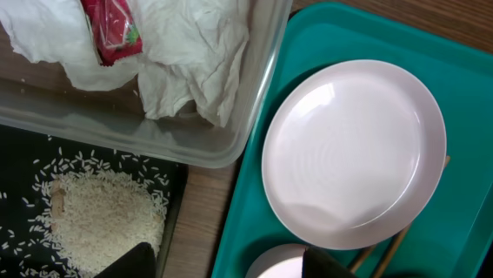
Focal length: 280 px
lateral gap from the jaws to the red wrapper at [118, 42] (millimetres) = left by 86
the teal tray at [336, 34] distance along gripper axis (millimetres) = 219
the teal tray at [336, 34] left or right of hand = right
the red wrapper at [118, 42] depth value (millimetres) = 217
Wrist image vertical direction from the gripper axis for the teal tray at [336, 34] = up
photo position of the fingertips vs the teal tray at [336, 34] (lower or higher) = lower
